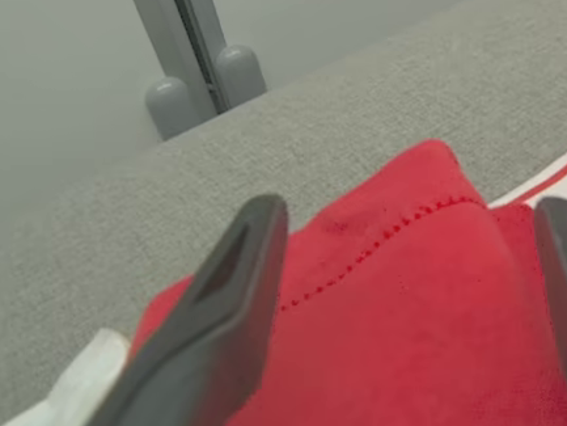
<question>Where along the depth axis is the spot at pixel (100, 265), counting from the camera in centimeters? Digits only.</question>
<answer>25.4</answer>
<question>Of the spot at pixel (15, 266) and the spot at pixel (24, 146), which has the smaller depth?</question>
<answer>spot at pixel (15, 266)</answer>
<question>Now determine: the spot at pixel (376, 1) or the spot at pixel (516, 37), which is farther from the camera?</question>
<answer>spot at pixel (376, 1)</answer>
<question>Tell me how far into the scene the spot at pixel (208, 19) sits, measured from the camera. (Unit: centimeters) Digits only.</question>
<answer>58.7</answer>
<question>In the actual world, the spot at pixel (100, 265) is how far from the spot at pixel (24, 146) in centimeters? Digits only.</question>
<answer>36.1</answer>
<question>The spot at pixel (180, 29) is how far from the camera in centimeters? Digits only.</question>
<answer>58.0</answer>
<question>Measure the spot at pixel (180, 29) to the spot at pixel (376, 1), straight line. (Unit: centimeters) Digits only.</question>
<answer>20.0</answer>
